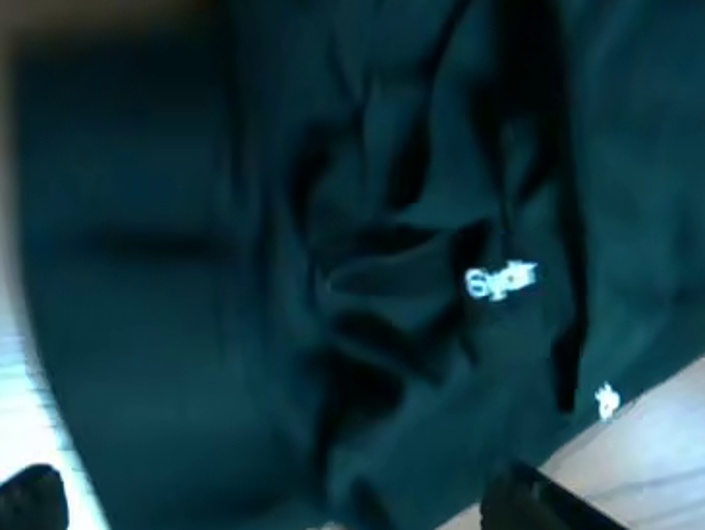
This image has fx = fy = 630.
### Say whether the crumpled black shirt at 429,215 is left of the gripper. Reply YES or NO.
NO

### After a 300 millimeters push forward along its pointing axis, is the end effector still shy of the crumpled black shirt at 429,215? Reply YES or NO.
NO

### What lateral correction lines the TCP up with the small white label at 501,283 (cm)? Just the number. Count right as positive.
+7.6

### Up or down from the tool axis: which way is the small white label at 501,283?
down

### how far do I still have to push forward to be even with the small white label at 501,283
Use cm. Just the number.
11.8

